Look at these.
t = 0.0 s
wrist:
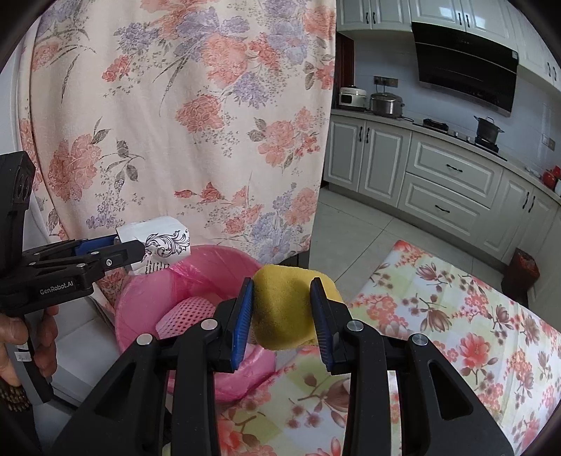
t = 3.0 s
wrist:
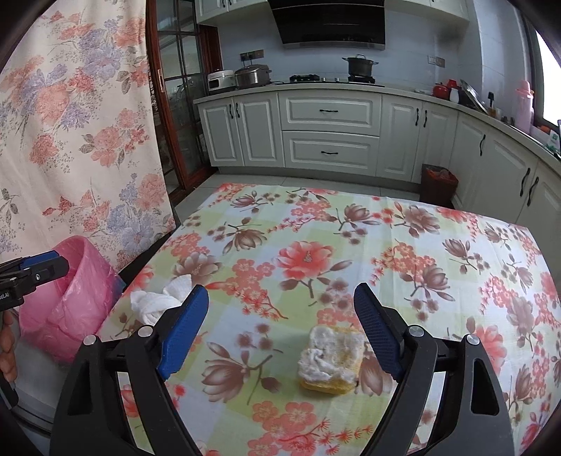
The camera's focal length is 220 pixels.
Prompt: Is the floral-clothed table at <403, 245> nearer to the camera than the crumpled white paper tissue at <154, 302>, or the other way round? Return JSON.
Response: {"estimate": "crumpled white paper tissue"}

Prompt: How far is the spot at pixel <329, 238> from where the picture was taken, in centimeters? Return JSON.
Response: {"estimate_cm": 32.8}

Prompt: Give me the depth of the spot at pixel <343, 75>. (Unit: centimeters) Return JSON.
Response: {"estimate_cm": 148.6}

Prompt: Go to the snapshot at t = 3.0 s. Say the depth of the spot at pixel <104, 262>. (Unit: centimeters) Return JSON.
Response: {"estimate_cm": 30.1}

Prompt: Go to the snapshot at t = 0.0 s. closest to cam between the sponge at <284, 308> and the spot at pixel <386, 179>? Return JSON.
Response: {"estimate": "sponge at <284, 308>"}

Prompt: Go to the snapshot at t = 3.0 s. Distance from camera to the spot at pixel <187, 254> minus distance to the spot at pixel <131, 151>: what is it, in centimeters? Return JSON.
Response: {"estimate_cm": -16.6}

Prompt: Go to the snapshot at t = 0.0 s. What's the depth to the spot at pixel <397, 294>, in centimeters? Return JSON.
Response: {"estimate_cm": 33.8}

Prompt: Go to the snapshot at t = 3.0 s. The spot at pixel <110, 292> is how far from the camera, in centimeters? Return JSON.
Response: {"estimate_cm": 29.0}

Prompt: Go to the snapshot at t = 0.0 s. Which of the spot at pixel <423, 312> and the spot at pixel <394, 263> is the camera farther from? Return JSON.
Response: {"estimate": "spot at pixel <394, 263>"}

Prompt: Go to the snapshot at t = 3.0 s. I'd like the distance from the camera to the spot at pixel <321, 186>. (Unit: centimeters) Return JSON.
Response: {"estimate_cm": 166.1}

